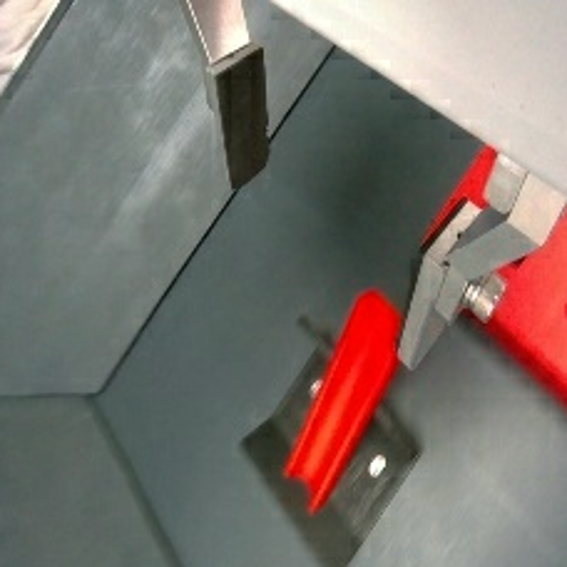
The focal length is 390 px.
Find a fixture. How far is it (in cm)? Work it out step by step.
Location: (339, 461)
Edge pixels: (301, 483), (390, 305)
Size in the image = sqrt((390 - 301)**2 + (483 - 305)**2) = 199 px
Actual size ~ 15.2 cm
Distance = focal length * actual size / size in the image = 390 * 15.2 / 199 = 29.8 cm
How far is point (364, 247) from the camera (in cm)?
38.7
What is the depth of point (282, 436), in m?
0.369
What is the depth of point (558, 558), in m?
0.294
